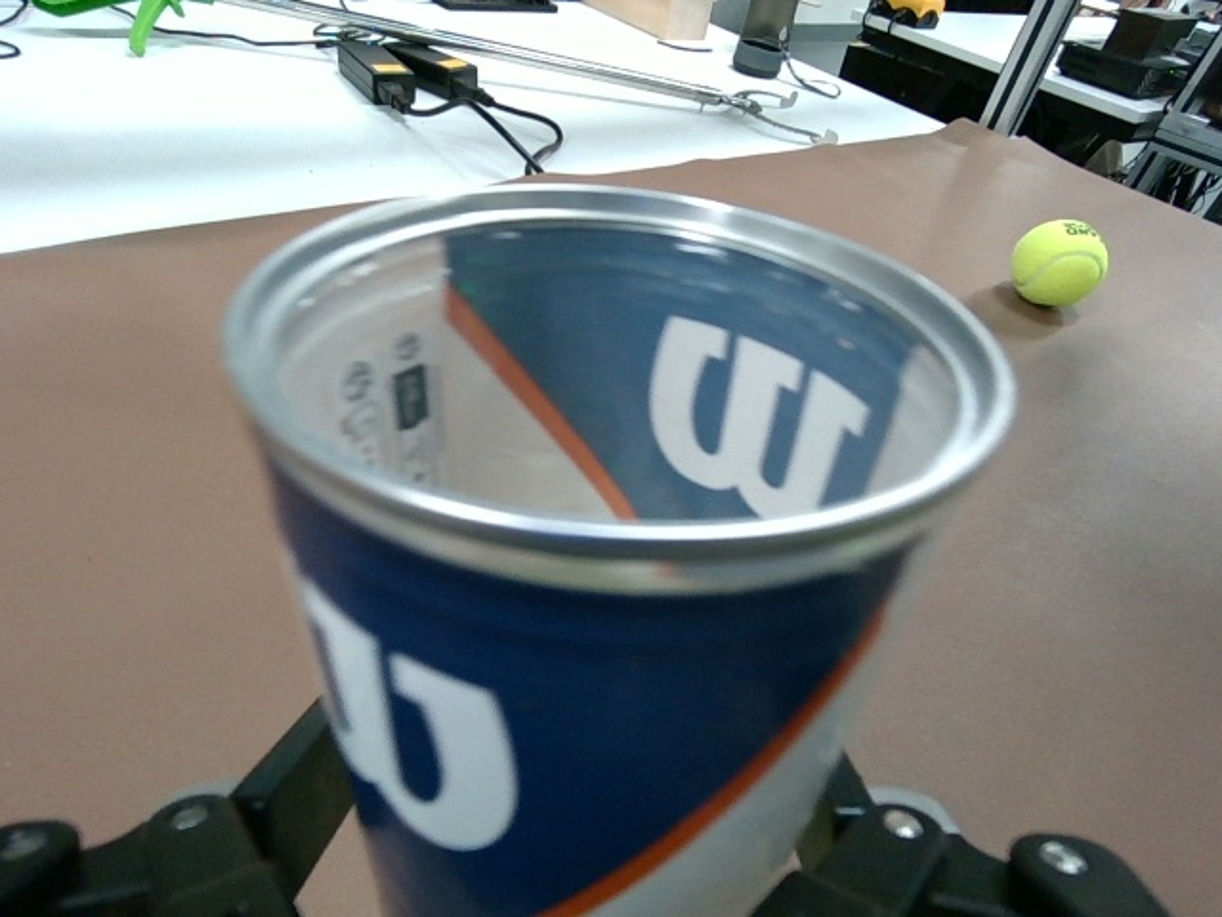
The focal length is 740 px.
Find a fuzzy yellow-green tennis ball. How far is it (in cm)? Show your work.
Position in the image: (1058, 262)
Opposite edges: (1060, 220), (1060, 306)
Span in the image = 306 - 220 = 86 px
Actual span ≈ 6.6 cm
Distance from the camera = focal length · actual span / span in the image = 740 · 6.6 / 86 = 56.8 cm
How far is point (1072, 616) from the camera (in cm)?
34.9
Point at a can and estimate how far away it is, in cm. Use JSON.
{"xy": [621, 457], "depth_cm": 15.1}
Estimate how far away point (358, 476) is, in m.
0.074
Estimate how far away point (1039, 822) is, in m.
0.269
